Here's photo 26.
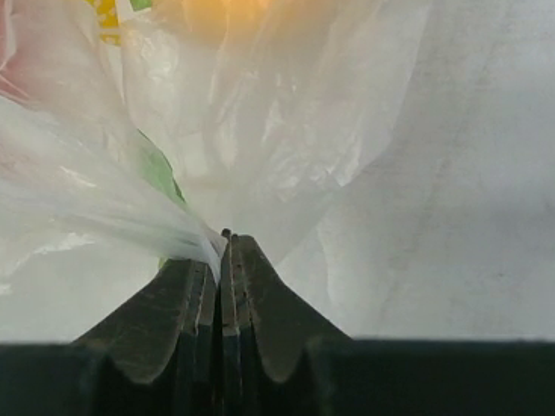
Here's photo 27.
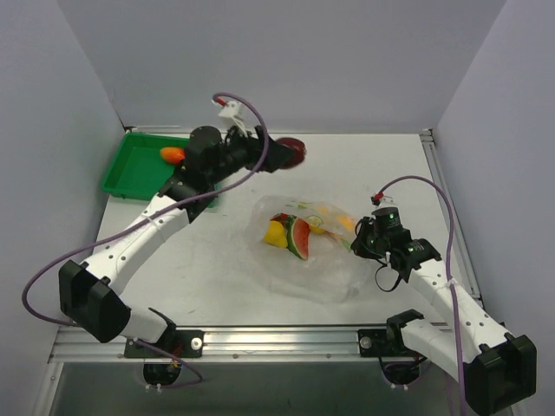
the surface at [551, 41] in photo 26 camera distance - 21.5 cm
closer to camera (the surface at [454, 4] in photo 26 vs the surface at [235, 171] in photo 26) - the surface at [454, 4] in photo 26
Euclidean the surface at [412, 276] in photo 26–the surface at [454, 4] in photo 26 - 10.5 cm
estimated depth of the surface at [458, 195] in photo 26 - 23.5 cm
